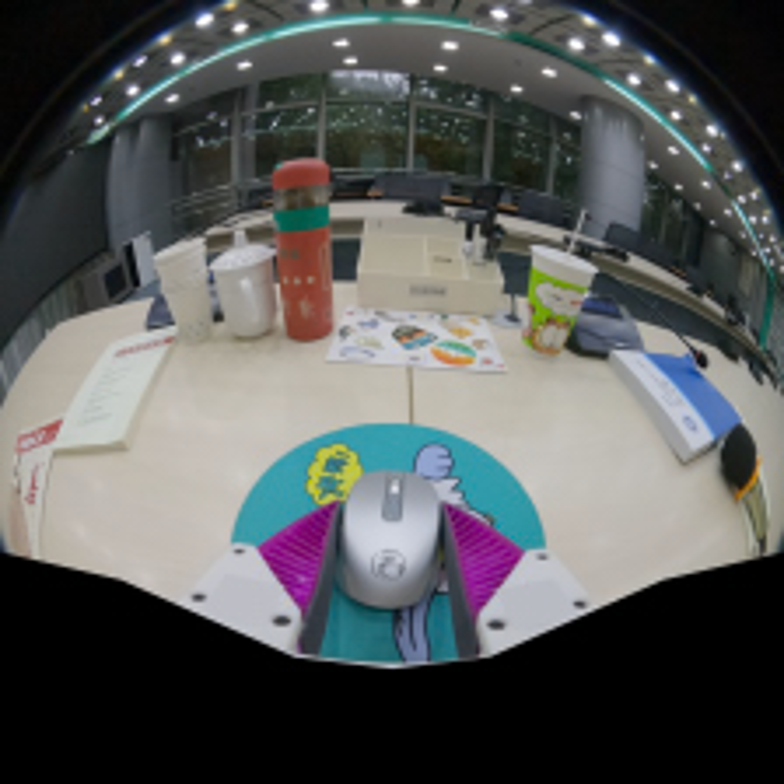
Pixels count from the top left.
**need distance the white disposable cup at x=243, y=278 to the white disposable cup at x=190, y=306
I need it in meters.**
0.11 metres

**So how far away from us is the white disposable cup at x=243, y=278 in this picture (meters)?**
0.31 metres

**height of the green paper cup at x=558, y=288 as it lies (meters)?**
0.13 metres

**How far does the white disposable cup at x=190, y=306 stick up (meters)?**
0.09 metres

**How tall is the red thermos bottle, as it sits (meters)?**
0.21 metres

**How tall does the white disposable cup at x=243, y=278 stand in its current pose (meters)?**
0.12 metres

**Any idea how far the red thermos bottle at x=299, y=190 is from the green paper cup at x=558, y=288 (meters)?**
0.31 metres

